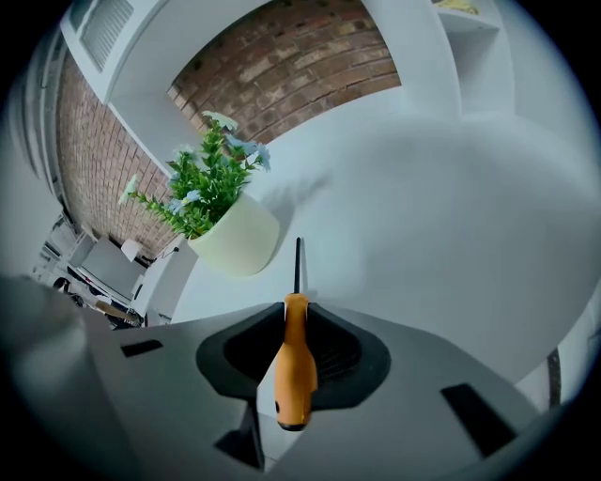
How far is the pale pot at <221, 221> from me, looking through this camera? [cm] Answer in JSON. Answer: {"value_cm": 13.7}
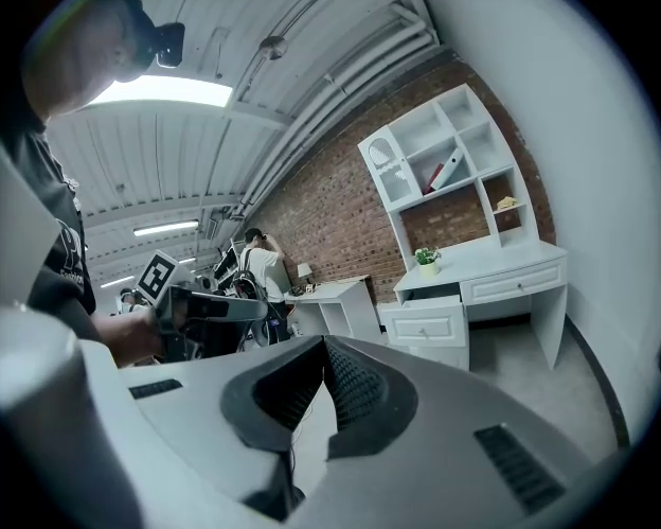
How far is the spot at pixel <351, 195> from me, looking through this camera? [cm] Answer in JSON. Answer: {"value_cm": 170.7}
